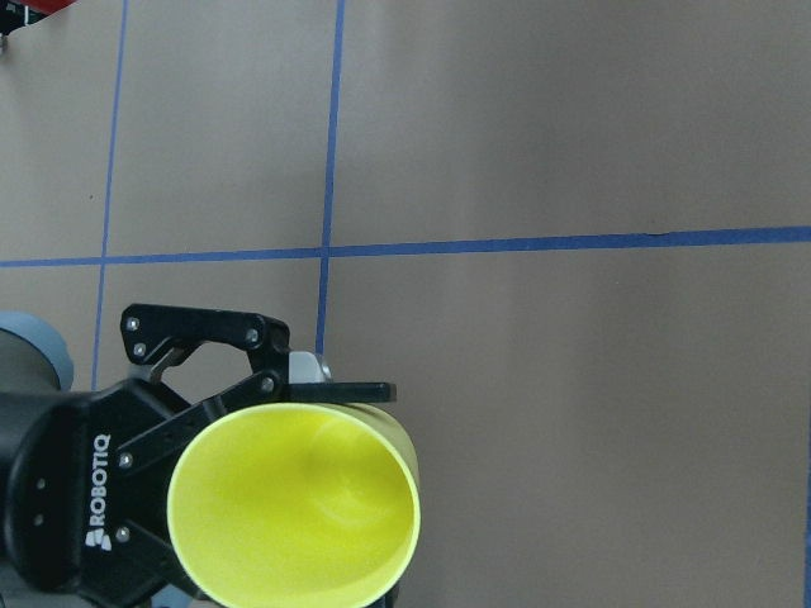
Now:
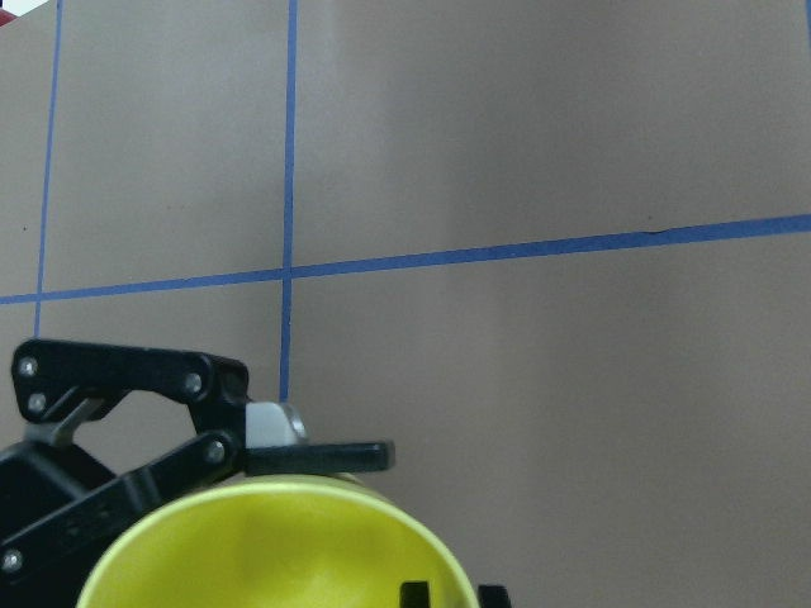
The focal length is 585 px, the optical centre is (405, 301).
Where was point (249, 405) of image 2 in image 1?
moved
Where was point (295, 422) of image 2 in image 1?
moved
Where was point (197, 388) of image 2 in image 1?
moved
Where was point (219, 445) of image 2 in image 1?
moved
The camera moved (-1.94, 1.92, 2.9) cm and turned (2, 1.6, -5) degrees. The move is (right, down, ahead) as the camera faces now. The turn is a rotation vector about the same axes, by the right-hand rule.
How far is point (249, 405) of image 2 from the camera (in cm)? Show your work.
Match in image 1: it moved, so can't triangulate
Depth by eye ≈ 19.2 cm
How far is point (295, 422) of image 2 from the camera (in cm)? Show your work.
Match in image 1: it moved, so can't triangulate
Depth by eye ≈ 18.7 cm
